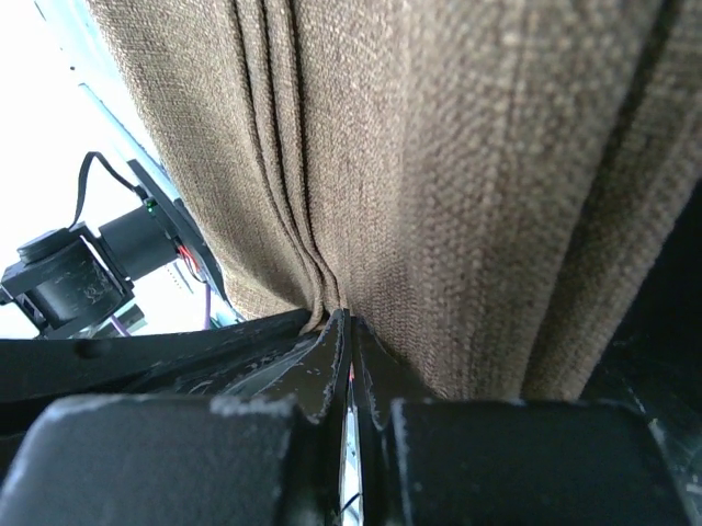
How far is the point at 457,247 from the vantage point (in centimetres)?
6.8

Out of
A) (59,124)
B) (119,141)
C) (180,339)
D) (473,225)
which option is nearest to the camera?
(473,225)

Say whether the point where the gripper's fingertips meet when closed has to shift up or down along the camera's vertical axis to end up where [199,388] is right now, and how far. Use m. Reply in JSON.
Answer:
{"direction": "down", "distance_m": 0.025}

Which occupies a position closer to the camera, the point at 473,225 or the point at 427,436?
the point at 427,436

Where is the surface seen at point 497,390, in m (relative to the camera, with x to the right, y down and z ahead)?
(0.028, 0.025, 0.086)

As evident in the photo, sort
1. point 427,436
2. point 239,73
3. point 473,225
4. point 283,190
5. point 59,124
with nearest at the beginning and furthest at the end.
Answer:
point 427,436
point 473,225
point 239,73
point 283,190
point 59,124

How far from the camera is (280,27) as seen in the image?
0.288 ft

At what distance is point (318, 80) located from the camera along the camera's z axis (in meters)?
0.092

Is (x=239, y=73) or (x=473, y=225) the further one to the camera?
(x=239, y=73)

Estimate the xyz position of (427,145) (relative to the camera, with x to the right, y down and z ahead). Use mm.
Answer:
(11, -18, 64)

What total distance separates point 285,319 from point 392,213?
0.299 feet

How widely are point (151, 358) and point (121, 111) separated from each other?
342mm

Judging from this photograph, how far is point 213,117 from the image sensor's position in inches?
5.05

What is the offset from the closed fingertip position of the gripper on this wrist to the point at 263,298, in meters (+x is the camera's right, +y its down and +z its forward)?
(-0.039, -0.006, 0.041)

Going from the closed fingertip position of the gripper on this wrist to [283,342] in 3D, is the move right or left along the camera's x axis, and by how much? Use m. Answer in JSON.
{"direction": "left", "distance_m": 0.027}

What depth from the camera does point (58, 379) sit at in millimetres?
121

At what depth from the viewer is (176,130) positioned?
0.138 meters

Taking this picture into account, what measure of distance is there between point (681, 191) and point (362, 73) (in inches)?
2.12

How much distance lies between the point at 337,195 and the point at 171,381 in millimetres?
91

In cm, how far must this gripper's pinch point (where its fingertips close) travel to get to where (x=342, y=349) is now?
3.4

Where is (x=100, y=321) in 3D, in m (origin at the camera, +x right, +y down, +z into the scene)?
(-0.232, 0.049, 0.387)

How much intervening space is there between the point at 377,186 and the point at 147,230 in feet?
1.236

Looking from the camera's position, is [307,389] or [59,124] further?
[59,124]

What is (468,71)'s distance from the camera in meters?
0.050

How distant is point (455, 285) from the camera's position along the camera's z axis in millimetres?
73

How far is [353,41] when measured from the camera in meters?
0.076

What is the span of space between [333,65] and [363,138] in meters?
0.015
